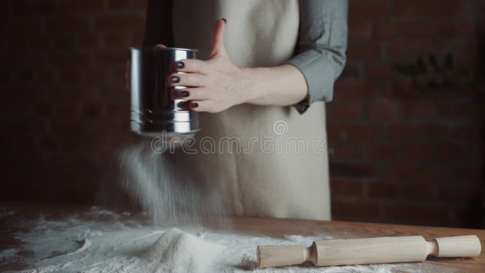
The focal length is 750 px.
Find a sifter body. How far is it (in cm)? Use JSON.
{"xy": [158, 96], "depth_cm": 116.6}
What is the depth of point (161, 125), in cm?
116.7
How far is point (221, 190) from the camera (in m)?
1.526
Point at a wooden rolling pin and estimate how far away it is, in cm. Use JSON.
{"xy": [369, 250], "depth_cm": 114.7}
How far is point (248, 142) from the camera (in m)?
1.512
